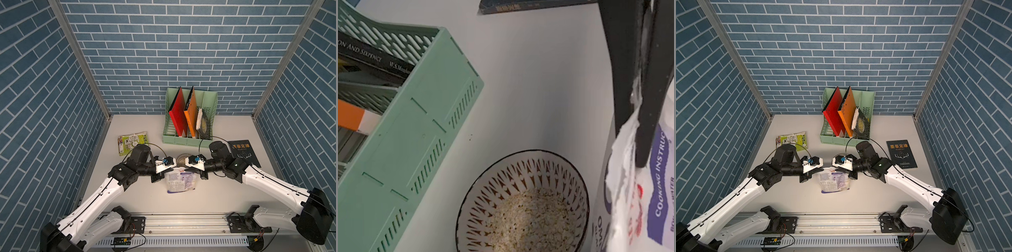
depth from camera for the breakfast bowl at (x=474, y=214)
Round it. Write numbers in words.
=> Thirty-one centimetres
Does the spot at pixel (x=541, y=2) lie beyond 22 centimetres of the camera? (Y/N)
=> Y
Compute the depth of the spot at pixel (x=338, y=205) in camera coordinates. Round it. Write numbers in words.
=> Thirty-four centimetres
